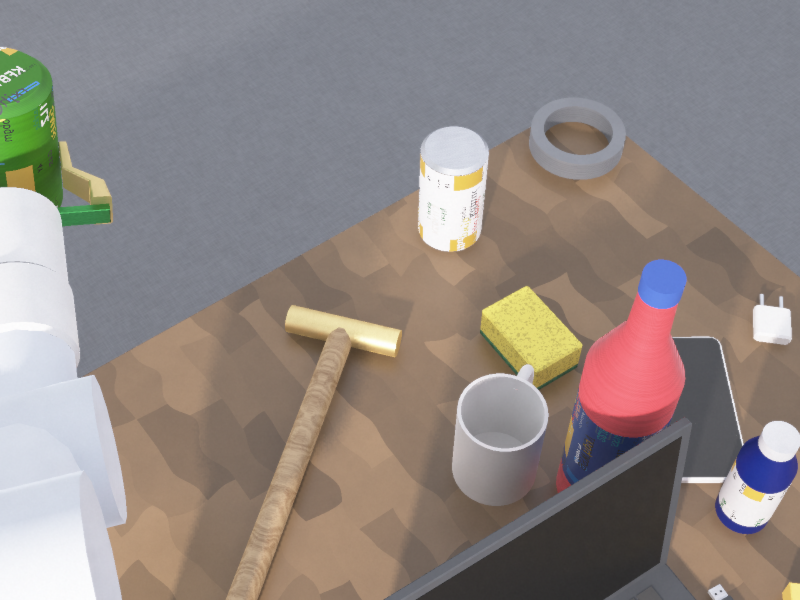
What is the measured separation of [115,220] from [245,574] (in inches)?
50.02

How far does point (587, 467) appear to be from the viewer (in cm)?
92.6

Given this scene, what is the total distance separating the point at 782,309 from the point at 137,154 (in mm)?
1414

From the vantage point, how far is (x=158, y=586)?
95.1 cm

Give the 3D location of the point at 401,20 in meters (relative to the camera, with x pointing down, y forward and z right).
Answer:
(-0.599, 2.428, 0.003)

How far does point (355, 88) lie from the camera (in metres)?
2.299

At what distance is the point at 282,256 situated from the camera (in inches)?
80.02

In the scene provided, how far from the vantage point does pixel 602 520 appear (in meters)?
0.833

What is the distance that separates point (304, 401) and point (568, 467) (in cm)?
24.8

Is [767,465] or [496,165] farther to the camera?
[496,165]

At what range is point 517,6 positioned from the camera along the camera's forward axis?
2.460 metres

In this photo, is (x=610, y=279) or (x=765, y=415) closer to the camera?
(x=765, y=415)

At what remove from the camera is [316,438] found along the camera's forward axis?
102.2 centimetres

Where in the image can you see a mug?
[499,425]

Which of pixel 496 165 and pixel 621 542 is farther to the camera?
pixel 496 165

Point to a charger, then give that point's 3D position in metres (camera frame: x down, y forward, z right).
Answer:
(772, 323), at (0.023, 1.104, 0.363)

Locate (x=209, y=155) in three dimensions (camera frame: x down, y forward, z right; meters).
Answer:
(-0.278, 2.182, -0.367)

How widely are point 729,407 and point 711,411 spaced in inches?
0.71

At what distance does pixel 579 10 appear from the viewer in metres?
2.453
